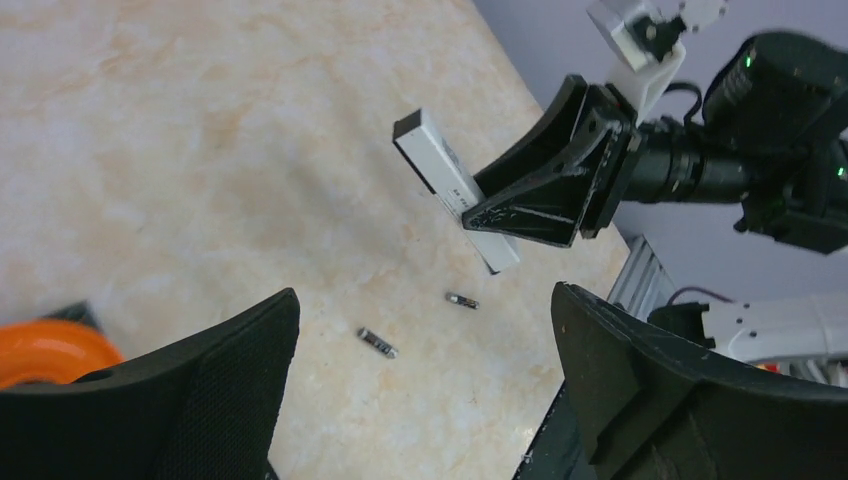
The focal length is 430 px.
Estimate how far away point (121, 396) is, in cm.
6.1
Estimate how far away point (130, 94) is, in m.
0.348
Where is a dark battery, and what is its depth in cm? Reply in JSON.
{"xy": [366, 334], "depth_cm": 40.1}
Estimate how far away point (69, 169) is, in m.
0.305
